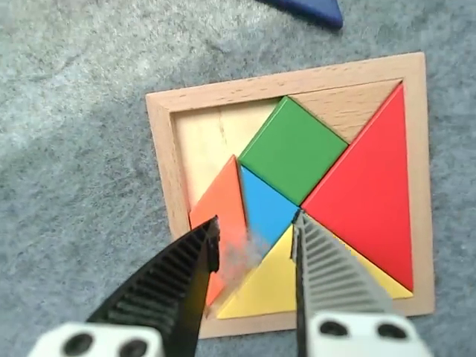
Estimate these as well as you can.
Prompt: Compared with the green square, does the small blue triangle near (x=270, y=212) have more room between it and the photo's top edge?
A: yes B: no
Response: A

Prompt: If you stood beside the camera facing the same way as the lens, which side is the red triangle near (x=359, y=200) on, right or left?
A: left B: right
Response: B

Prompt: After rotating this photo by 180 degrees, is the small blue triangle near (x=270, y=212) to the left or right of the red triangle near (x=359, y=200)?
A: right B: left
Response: A

